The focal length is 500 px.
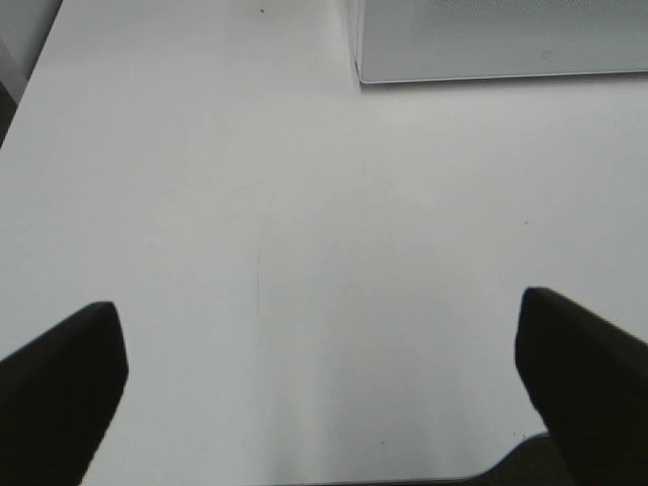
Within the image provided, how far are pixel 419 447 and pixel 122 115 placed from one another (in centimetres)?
40.3

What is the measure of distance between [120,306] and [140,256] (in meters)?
0.044

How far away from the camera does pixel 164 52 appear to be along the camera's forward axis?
55.5cm

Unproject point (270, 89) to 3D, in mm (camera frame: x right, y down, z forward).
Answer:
(-53, -136, 520)

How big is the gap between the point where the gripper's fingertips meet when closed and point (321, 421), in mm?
238

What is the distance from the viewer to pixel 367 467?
1.050 feet

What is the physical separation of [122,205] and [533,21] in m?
0.400

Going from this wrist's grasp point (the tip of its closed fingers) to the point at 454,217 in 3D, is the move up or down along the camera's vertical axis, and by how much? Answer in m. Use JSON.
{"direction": "up", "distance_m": 0.035}

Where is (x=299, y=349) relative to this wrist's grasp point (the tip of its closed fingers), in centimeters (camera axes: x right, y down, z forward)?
(-1.7, 6.2, 24.3)

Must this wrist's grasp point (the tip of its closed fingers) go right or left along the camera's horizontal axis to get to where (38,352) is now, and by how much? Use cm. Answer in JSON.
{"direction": "left", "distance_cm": 5.2}

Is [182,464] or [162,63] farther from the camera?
[162,63]

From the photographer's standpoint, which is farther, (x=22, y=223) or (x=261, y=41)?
(x=261, y=41)

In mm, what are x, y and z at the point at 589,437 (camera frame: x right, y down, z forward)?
(51, 41, 95)

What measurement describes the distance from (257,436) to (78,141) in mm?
327

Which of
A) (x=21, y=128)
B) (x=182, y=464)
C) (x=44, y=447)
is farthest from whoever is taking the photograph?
(x=21, y=128)

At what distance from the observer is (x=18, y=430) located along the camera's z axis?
0.082 m

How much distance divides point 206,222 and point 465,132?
0.258 meters

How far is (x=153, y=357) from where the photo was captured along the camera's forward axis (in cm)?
36.2

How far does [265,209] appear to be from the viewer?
0.435m

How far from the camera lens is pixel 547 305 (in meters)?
0.108

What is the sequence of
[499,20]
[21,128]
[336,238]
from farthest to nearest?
[21,128] > [499,20] > [336,238]

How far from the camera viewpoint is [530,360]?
11.6 cm

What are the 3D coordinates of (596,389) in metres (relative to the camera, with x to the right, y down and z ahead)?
(0.050, 0.031, 0.092)

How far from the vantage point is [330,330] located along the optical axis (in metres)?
0.372

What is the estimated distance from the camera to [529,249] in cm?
40.9

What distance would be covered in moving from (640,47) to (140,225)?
493 mm

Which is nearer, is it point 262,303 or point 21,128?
point 262,303
